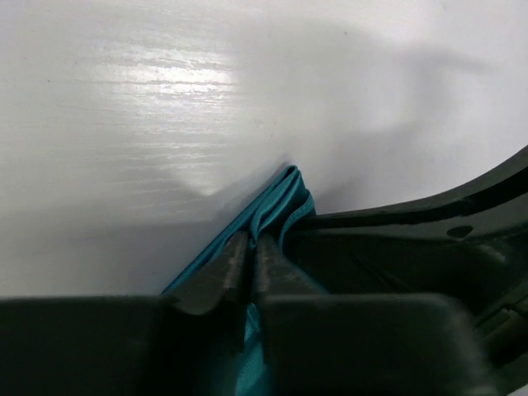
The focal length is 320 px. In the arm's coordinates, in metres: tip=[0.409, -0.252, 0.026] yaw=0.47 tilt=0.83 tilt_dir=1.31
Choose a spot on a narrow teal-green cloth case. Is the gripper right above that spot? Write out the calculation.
Narrow teal-green cloth case: pixel (285, 202)
Going straight down, the gripper lands at: (238, 228)
Gap right in the image: about 0.022 m
Gap up in the image: about 0.011 m
Image right, in the arm's axes = (cos(yaw), sin(yaw)) = (cos(0.47), sin(0.47)) = (0.892, 0.453)
Image up, in the arm's axes = (-sin(yaw), cos(yaw)) = (-0.453, 0.892)
Move = gap right * image right + gap up * image up = 0.022 * (0.892, 0.453) + 0.011 * (-0.453, 0.892) = (0.015, 0.020) m
New position = tip + move = (0.409, -0.252) + (0.015, 0.020) = (0.424, -0.232) m
Distance to move = sqrt(0.015^2 + 0.020^2) = 0.025 m
Lined up (within 0.02 m)? 0.025 >= 0.02, so no
